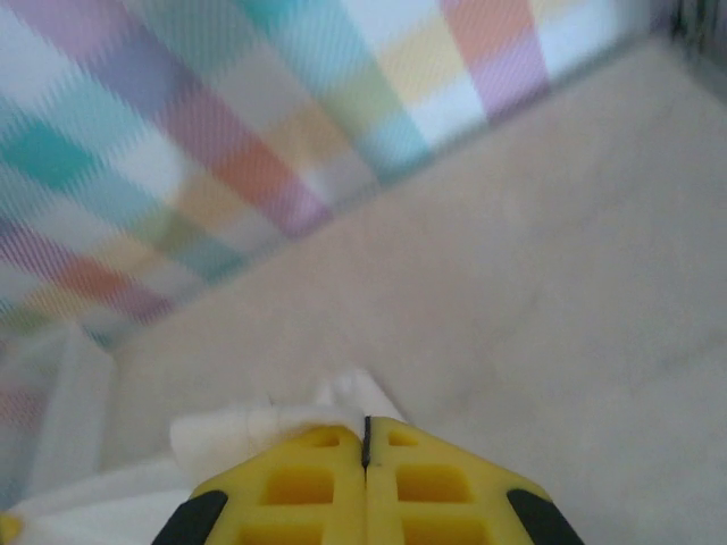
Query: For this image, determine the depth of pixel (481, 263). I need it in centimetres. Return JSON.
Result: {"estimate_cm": 50.9}
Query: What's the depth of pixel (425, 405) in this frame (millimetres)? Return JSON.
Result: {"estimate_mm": 467}
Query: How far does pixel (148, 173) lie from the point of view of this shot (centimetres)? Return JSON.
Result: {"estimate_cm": 58.6}
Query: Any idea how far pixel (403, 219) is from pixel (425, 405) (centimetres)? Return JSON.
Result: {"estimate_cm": 24.9}
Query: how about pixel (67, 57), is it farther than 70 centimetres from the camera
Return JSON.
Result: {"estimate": false}
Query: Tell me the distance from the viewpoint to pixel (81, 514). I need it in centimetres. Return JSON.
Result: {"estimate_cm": 44.7}
